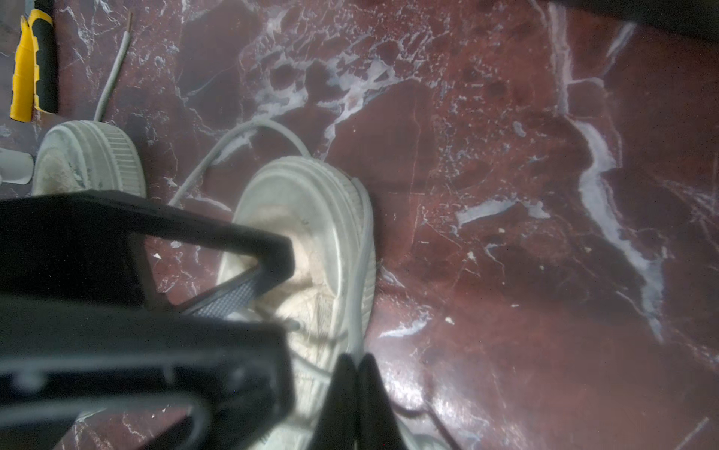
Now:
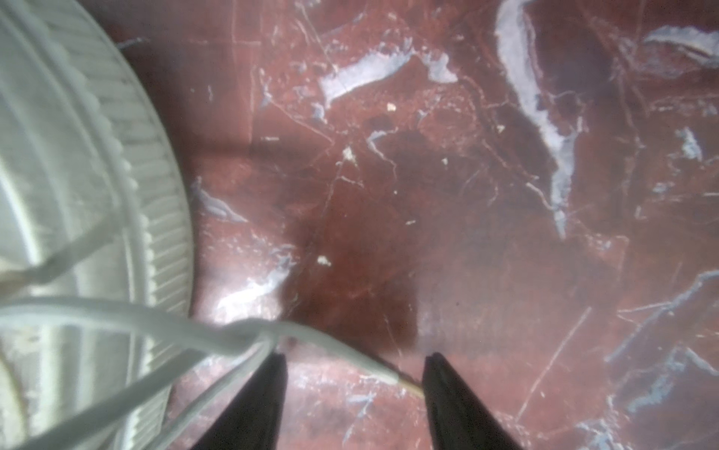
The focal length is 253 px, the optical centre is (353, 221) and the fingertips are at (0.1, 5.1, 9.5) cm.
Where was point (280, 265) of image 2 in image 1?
[421, 318]
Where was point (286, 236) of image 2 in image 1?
[426, 300]
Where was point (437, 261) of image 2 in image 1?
[536, 338]
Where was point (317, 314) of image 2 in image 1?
[442, 357]
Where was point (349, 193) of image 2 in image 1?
[470, 279]
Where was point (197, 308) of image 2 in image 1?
[368, 334]
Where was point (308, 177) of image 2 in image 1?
[444, 266]
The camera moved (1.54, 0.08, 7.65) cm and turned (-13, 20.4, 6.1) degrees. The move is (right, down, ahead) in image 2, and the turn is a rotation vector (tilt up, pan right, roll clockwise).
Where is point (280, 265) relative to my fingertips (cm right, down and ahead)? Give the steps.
Same point in image 1: (421, 318)
Lens distortion: small
Without the rotation = (421, 318) rotated by (13, -20.4, -6.1) degrees = (334, 252)
Disparity in x = 334 − 280 = 54 px
Pixels from centre = 334 − 353 = -19 px
Depth = (focal length × move right − pixels from centre × move ahead) / disparity = (253 × 1.54 − (-19) × 7.65) / 54 = (389.62 − (-145.35)) / 54 = 534.97 / 54 = 9.9 cm
Right of the camera = (x − centre x) × depth / focal length = (280 − 353) × 9.9 / 253 = -2.9 cm
Down from the camera = (y − centre y) × depth / focal length = (265 − 221) × 9.9 / 253 = 1.7 cm
Offset = (right, down, depth) − fingertips = (-2.9, 1.7, 9.9) − (0.1, 5.1, 9.5) = (-3.0, -3.4, 0.4) cm
Is that point where the fingertips would close? no
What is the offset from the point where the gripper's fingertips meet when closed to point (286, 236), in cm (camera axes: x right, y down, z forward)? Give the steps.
Same point in image 1: (426, 300)
Lens distortion: small
Without the rotation = (426, 300) rotated by (13, -20.4, -6.1) degrees = (337, 235)
Disparity in x = 337 − 286 = 51 px
Pixels from centre = 337 − 353 = -16 px
Depth = (focal length × move right − pixels from centre × move ahead) / disparity = (253 × 1.54 − (-16) × 7.65) / 51 = (389.62 − (-122.4)) / 51 = 512.02 / 51 = 10.0 cm
Right of the camera = (x − centre x) × depth / focal length = (286 − 353) × 10.0 / 253 = -2.6 cm
Down from the camera = (y − centre y) × depth / focal length = (236 − 221) × 10.0 / 253 = 0.6 cm
Offset = (right, down, depth) − fingertips = (-2.6, 0.6, 10.0) − (0.1, 5.1, 9.5) = (-2.7, -4.5, 0.5) cm
Is that point where the fingertips would close? no
